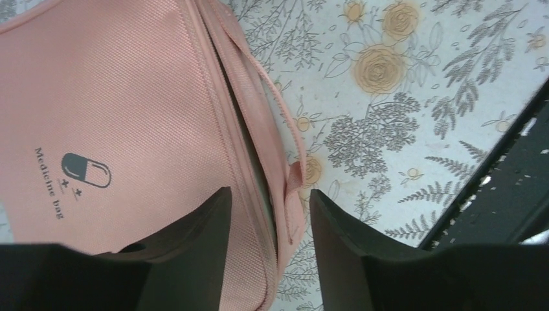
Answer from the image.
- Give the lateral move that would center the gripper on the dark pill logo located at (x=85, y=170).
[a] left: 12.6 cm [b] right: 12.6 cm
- a
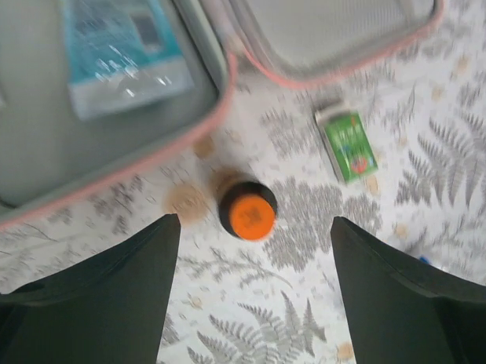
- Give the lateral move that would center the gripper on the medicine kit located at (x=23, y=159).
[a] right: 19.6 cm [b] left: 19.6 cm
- b
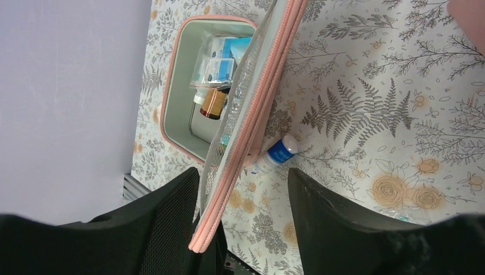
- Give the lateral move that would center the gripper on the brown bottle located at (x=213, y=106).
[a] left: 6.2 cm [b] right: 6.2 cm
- a
